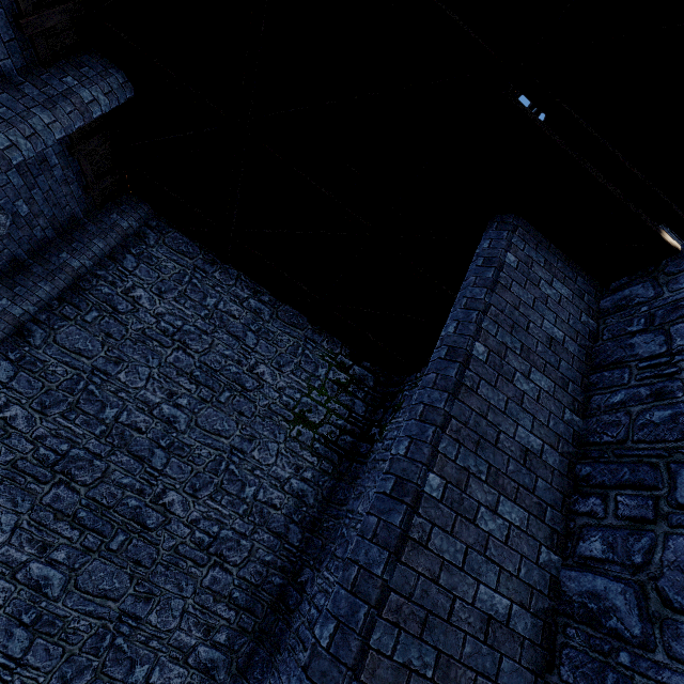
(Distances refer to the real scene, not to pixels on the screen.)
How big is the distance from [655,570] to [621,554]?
253mm

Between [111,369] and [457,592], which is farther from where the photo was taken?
[111,369]

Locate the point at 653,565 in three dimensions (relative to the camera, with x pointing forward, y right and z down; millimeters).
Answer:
(2629, 2395, 1721)

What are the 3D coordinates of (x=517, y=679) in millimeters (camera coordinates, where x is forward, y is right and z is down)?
(2707, 1392, 2669)

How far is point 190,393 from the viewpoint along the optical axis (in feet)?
26.8

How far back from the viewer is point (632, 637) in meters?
2.49

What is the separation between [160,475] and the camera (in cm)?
743

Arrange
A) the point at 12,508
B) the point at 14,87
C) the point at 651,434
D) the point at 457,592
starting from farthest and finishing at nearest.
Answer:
the point at 12,508, the point at 14,87, the point at 651,434, the point at 457,592

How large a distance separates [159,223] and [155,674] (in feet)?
32.5

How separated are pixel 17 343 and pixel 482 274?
913 centimetres

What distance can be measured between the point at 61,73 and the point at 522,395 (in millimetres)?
8243

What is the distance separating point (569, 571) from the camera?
3107 mm

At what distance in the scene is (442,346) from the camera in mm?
3750

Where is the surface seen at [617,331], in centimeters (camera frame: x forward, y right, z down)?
(425, 342, -13)

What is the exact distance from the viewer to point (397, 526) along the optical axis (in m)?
2.78

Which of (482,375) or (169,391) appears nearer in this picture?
(482,375)

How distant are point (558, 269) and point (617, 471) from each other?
2.65 metres

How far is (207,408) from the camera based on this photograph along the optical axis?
820 centimetres

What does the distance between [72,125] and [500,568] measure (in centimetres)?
827

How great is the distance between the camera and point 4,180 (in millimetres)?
5973

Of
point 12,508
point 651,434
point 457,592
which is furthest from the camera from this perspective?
point 12,508

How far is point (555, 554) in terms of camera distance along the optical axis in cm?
321

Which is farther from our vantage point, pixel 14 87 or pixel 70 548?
pixel 70 548
